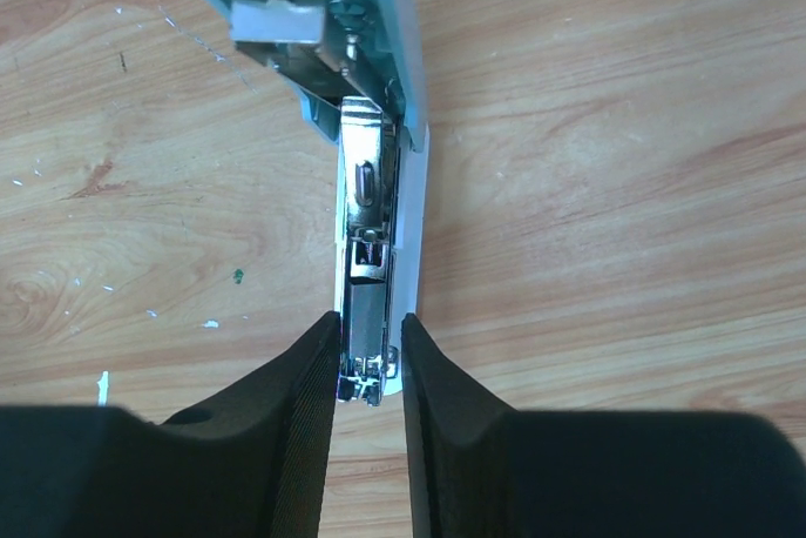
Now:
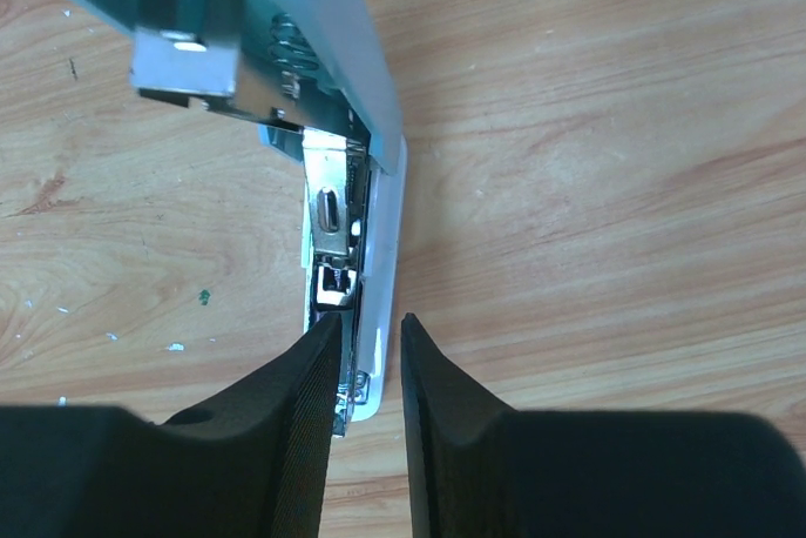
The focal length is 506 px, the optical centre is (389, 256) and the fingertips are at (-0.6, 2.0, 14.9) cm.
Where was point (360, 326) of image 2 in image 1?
[392, 300]
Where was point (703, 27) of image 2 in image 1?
[719, 12]
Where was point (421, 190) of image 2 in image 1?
[445, 173]
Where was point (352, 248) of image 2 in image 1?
[384, 221]
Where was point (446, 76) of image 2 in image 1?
[469, 64]
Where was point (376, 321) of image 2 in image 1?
[406, 295]
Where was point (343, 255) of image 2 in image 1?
[376, 228]
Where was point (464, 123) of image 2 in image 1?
[485, 108]
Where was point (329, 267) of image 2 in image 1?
[361, 241]
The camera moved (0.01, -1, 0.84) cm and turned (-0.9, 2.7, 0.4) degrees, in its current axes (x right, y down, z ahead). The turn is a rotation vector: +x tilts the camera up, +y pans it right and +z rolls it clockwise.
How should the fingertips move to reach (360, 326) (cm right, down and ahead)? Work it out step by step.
In image 1: (392, 300)
Lens distortion: small
Without the rotation = (392, 300) rotated by (0.9, -2.7, -0.4) degrees = (368, 292)
Shift in y = 292 - 326 = -34 px
Pixels from centre = 292 - 256 = 36 px
Depth = (focal length · move down - pixels from centre · move ahead) / shift = (506 · (-1) - 36 · 0.84) / (-34) = (-506 - 30.24) / (-34) = -536.24 / (-34) = 15.8 cm
Right of the camera = (x - centre x) · depth / focal length = (360 - 389) · 15.8 / 506 = -0.9 cm
Down from the camera = (y - centre y) · depth / focal length = (326 - 256) · 15.8 / 506 = 2.2 cm
From the fingertips = (right, down, depth) - fingertips = (-0.9, 2.2, 15.8) - (-0.6, 2.0, 14.9) = (-0.3, 0.2, 0.9) cm
Would closing now pinch that exact spot? yes
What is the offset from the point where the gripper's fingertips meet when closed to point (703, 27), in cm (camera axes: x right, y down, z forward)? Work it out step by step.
In image 1: (719, 12)
Lens distortion: small
Without the rotation = (719, 12) rotated by (0.9, -2.7, -0.4) degrees = (687, 7)
Shift in y = 7 - 27 = -20 px
Pixels from centre = 7 - 256 = -249 px
Depth = (focal length · move down - pixels from centre · move ahead) / shift = (506 · (-1) - (-249) · 0.84) / (-20) = (-506 - (-209.16)) / (-20) = -296.84 / (-20) = 14.8 cm
Right of the camera ≈ 9.3 cm
Down from the camera ≈ -6.8 cm
From the fingertips = (right, down, depth) - fingertips = (9.3, -6.8, 14.8) - (-0.6, 2.0, 14.9) = (9.9, -8.8, -0.1) cm
Would closing now pinch that exact spot? no
